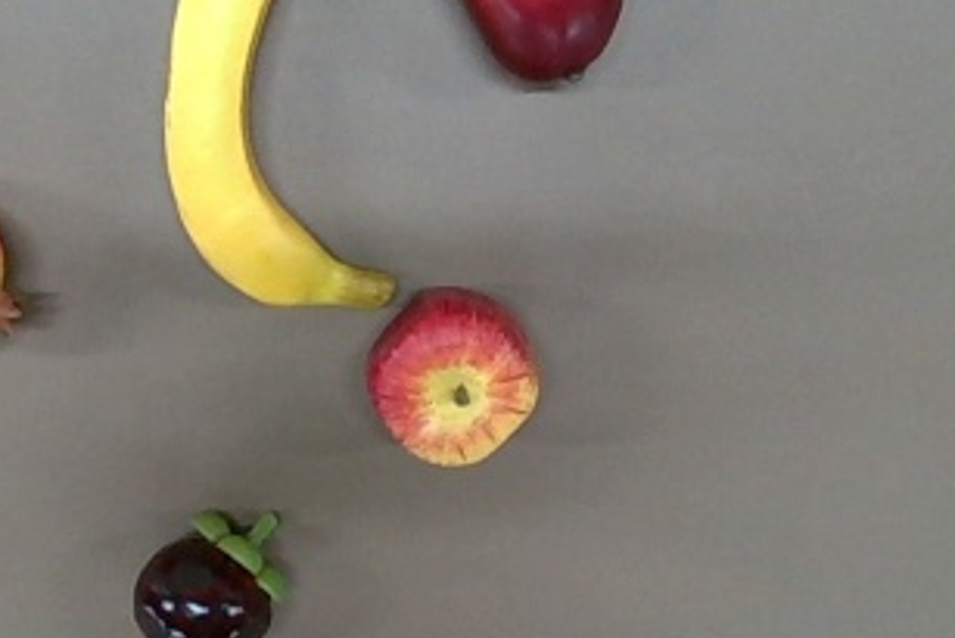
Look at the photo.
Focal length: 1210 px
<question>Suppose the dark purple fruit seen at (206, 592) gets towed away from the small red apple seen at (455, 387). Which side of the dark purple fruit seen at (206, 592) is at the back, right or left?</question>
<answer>Right</answer>
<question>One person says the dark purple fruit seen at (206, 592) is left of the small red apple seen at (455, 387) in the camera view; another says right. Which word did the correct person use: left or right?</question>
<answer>Left</answer>
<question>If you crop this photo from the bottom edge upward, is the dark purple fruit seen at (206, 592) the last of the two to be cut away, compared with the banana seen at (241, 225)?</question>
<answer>No</answer>
